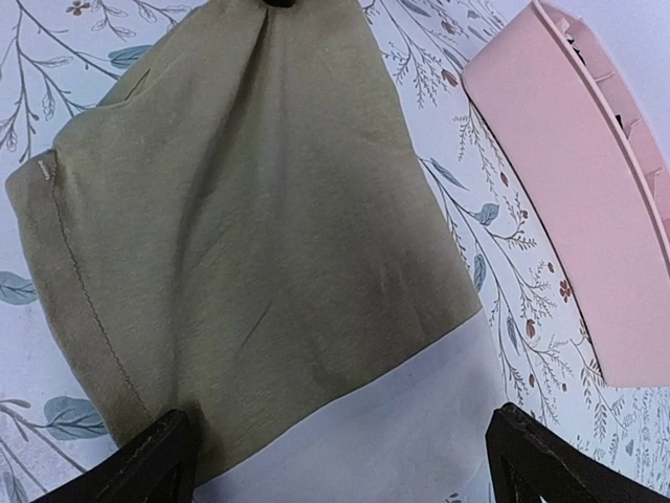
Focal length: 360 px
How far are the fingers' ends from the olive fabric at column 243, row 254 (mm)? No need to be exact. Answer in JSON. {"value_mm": 66}
